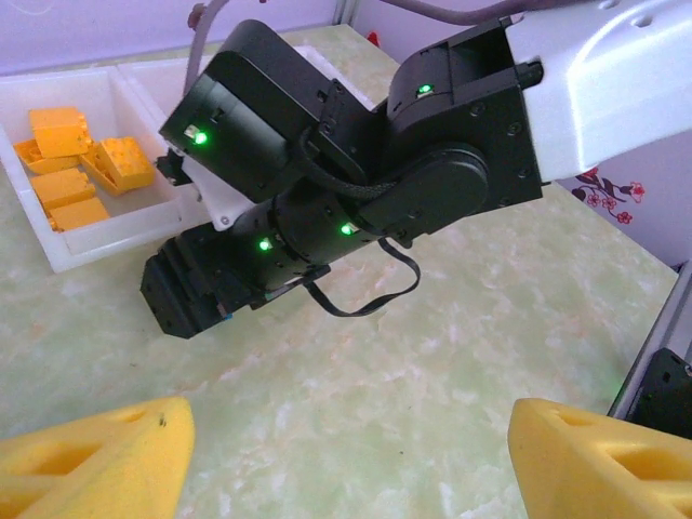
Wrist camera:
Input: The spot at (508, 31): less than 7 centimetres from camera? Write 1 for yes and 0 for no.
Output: 0
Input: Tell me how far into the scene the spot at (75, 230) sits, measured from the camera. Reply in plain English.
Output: From where the picture was taken, the spot at (75, 230) is about 33.4 centimetres away.
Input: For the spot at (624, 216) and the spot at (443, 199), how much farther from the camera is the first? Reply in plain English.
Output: Along the optical axis, the spot at (624, 216) is offset behind the spot at (443, 199) by 47.9 centimetres.
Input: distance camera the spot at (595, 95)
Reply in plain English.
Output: In camera coordinates, the spot at (595, 95) has a depth of 15.7 centimetres.
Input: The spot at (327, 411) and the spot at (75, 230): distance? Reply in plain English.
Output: Straight-line distance, the spot at (327, 411) to the spot at (75, 230): 24.8 centimetres.
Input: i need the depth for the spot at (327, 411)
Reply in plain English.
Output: The spot at (327, 411) is at a depth of 34.6 centimetres.
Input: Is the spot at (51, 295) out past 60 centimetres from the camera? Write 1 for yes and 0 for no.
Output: 0
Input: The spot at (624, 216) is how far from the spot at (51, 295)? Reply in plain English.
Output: Between the spot at (51, 295) and the spot at (624, 216), the distance is 75.2 centimetres.
